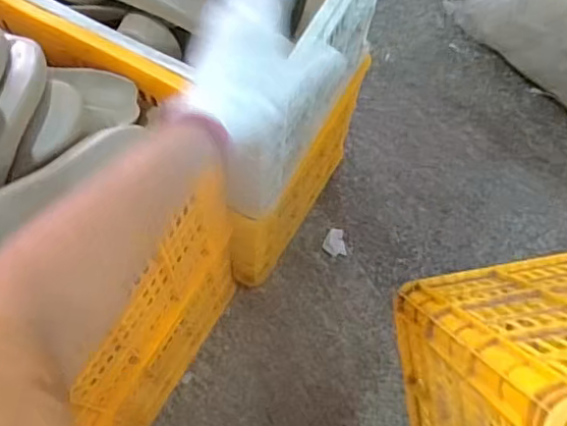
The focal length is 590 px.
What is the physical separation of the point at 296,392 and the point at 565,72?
106.7 centimetres

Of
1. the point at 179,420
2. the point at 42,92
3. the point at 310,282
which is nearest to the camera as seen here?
the point at 42,92

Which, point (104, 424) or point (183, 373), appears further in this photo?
point (183, 373)

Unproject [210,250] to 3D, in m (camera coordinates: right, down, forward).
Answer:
(-0.136, 0.065, 1.062)

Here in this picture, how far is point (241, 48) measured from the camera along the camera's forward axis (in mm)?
491

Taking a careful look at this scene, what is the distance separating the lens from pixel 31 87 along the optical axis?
2.100 ft

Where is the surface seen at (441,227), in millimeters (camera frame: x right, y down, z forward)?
(391, 32, 1571)

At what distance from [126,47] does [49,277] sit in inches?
20.40

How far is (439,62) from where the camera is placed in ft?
5.810

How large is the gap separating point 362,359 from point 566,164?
0.765 metres

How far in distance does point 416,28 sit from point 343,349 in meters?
0.996

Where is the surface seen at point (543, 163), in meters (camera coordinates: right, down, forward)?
(0.678, -0.137, 1.660)

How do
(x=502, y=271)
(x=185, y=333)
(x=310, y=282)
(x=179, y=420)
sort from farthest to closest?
(x=310, y=282), (x=179, y=420), (x=185, y=333), (x=502, y=271)

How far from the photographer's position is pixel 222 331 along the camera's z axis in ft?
4.706

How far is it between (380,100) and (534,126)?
1.353 feet

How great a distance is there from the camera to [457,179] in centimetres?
162.9

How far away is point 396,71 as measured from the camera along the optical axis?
177.2 centimetres

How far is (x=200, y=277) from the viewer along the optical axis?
3.604ft

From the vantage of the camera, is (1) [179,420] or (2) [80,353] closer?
(2) [80,353]

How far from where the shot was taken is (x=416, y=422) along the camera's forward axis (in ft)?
3.171

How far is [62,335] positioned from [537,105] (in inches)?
64.70

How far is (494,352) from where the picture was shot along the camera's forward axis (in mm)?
671

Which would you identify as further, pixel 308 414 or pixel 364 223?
pixel 364 223
